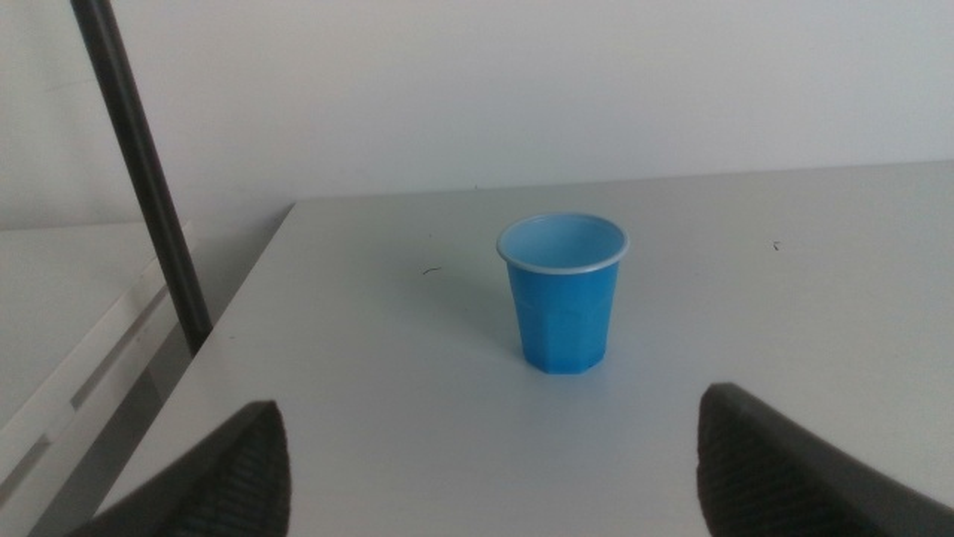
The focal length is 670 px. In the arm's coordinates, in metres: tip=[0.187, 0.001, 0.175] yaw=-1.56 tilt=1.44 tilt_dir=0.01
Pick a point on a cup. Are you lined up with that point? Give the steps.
Cup: pixel (562, 291)
Spot straight below the gripper: below the picture
Offset right in the picture ~ 0.039 m
Offset up in the picture ~ 0.214 m
Picture right, in the arm's axes = (cos(yaw), sin(yaw)) = (cos(-1.56), sin(-1.56)) = (0.011, -1.000)
Picture up, in the arm's axes = (-sin(yaw), cos(yaw)) = (1.000, 0.011)
Move = offset right * picture right + offset up * picture up = 0.039 * (0.011, -1.000) + 0.214 * (1.000, 0.011) = (0.214, -0.037) m
Goal = tip + move = (0.187, 0.001) + (0.214, -0.037) = (0.401, -0.036) m
Length of the move = sqrt(0.214**2 + (-0.037)**2) = 0.217 m
Lined up (within 0.02 m)? 0.217 >= 0.02, so no
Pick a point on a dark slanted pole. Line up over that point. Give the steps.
Dark slanted pole: pixel (145, 170)
Spot straight below the gripper: below the picture
Offset right in the picture ~ -0.226 m
Offset up in the picture ~ 0.342 m
Picture right, in the arm's axes = (cos(yaw), sin(yaw)) = (cos(-1.56), sin(-1.56)) = (0.011, -1.000)
Picture up, in the arm's axes = (-sin(yaw), cos(yaw)) = (1.000, 0.011)
Move = offset right * picture right + offset up * picture up = -0.226 * (0.011, -1.000) + 0.342 * (1.000, 0.011) = (0.340, 0.230) m
Goal = tip + move = (0.187, 0.001) + (0.340, 0.230) = (0.527, 0.231) m
Length of the move = sqrt(0.340**2 + 0.230**2) = 0.410 m
Already lined up (within 0.02 m)? 0.410 >= 0.02, so no
